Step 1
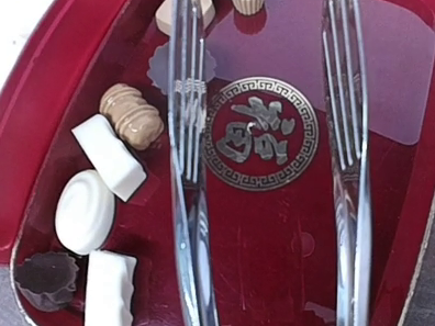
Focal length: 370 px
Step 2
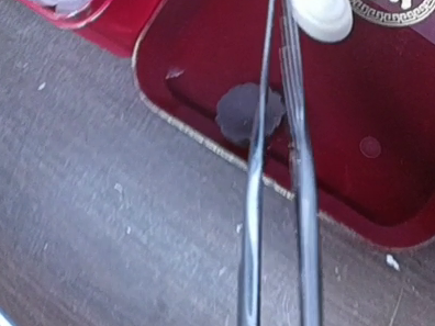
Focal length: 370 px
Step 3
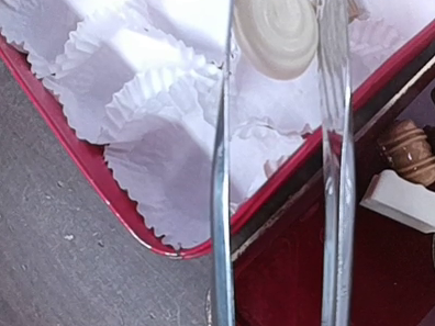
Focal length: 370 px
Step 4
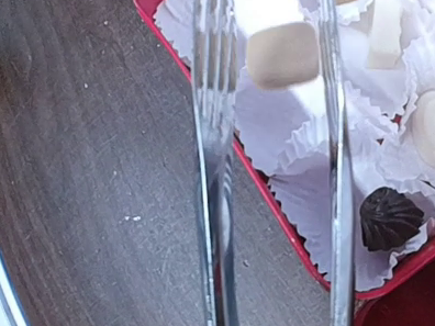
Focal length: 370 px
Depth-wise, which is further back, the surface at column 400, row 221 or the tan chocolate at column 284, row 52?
tan chocolate at column 284, row 52
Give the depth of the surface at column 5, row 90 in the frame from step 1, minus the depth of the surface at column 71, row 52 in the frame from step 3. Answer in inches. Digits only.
-1.3
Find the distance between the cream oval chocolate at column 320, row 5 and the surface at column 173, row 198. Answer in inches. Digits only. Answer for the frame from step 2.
4.6
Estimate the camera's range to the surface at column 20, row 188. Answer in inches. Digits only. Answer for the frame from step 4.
10.0
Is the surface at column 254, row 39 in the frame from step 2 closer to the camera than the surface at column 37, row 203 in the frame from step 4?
Yes.
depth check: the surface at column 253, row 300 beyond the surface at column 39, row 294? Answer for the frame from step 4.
No.
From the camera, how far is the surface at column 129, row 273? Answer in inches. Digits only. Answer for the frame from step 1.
5.9
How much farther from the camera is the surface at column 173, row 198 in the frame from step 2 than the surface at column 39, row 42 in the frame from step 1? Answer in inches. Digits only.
2.0
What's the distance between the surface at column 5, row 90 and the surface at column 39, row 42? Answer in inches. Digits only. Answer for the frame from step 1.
0.9
